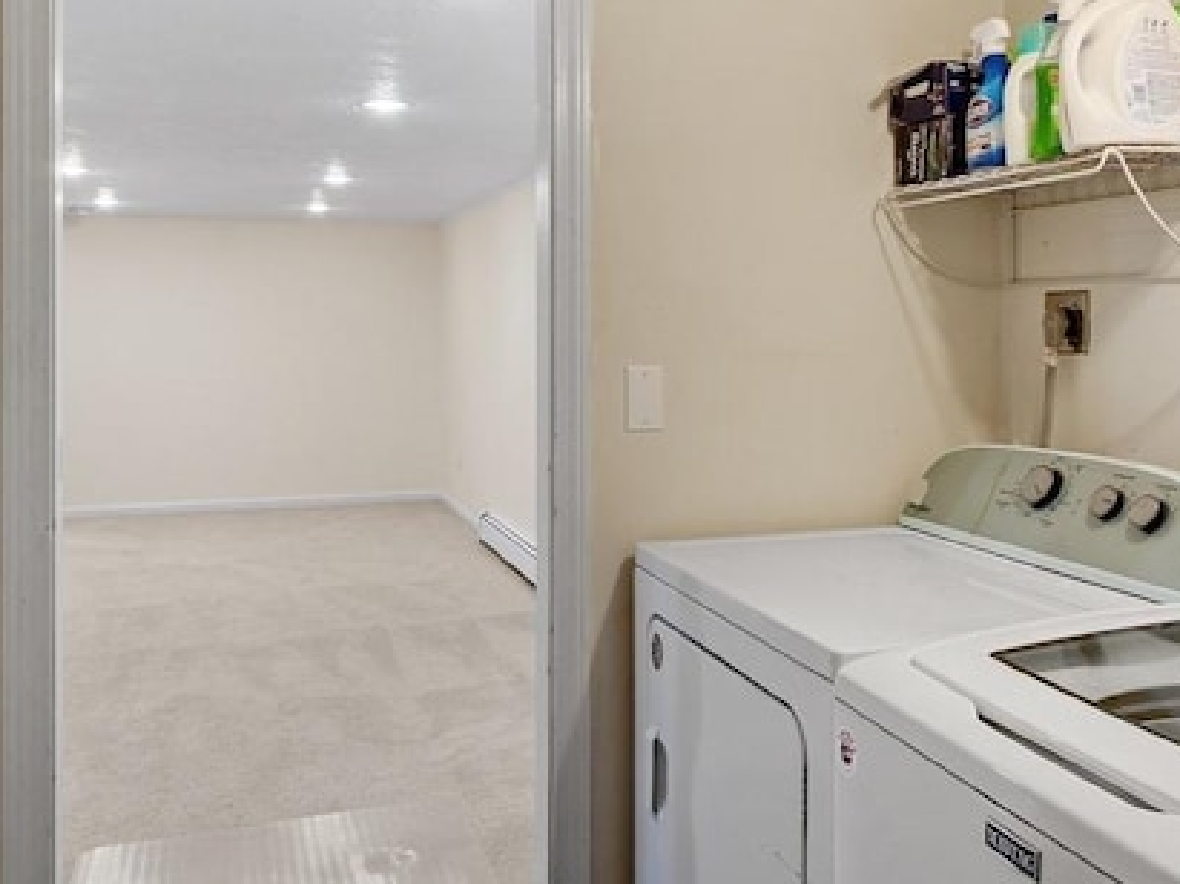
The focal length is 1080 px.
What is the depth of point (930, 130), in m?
2.03
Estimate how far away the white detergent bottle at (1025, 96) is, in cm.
178.3
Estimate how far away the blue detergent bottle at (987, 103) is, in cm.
188.7
